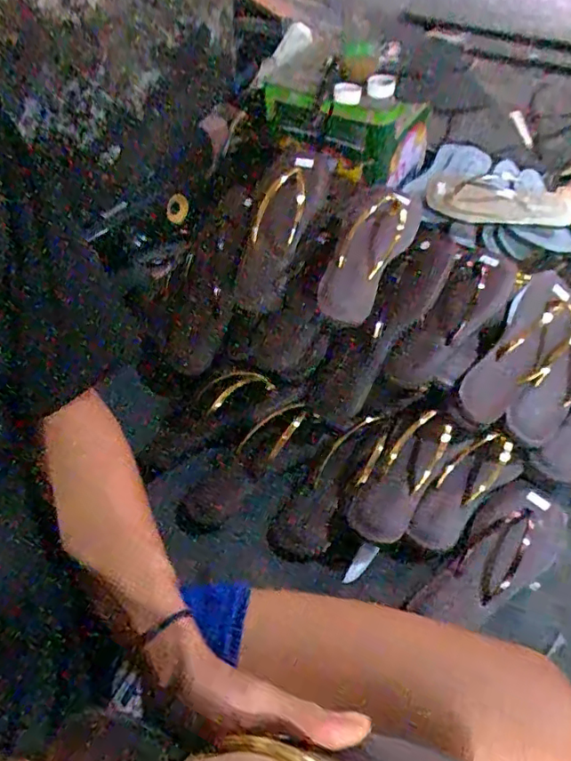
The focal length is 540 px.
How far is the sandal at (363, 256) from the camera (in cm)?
68.2
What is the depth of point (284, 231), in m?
0.709
